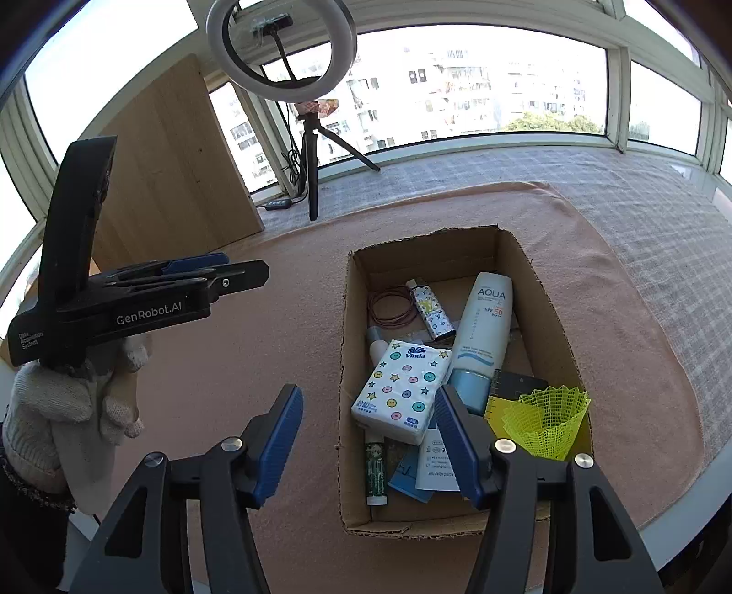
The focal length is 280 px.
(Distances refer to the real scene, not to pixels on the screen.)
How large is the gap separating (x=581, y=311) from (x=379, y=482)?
0.267m

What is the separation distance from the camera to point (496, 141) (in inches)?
19.99

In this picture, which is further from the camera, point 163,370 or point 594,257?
point 163,370

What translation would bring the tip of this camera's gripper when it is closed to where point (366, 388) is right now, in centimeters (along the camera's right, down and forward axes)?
(-0.2, 1.6, 7.7)

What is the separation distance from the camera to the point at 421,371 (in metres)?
0.202

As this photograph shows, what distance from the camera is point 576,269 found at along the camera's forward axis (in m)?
0.275

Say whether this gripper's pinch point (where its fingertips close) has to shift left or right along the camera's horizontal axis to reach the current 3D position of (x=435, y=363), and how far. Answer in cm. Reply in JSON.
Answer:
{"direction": "right", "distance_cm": 5.0}

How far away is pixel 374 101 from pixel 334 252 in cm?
38.1

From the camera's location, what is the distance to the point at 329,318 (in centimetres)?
33.2

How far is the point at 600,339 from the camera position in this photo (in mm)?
220

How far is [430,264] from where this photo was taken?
30.1cm

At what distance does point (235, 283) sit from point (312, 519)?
0.206 metres

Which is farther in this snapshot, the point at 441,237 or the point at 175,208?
the point at 175,208

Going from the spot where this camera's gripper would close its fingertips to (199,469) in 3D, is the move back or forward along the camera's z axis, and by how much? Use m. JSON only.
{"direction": "back", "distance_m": 0.065}

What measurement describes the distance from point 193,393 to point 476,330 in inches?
13.79

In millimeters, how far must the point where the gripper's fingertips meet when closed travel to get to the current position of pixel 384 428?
71

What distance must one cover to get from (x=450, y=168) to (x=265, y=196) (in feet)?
1.364

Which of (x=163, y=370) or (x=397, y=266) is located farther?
(x=163, y=370)

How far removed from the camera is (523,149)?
1.622ft

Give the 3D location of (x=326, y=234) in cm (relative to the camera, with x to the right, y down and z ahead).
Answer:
(-6.6, -13.3, 43.8)

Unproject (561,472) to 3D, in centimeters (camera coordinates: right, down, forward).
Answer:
(5.9, 4.7, 6.1)

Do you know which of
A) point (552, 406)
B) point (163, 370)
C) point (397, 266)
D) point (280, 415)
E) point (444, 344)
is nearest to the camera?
point (280, 415)

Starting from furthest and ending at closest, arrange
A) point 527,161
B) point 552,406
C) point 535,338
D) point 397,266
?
point 527,161 → point 397,266 → point 535,338 → point 552,406

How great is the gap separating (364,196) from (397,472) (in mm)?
455

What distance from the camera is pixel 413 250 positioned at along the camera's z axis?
28.9 cm

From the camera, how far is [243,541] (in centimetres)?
4.1

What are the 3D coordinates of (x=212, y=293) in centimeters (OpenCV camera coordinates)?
(-8.4, -1.3, 13.7)
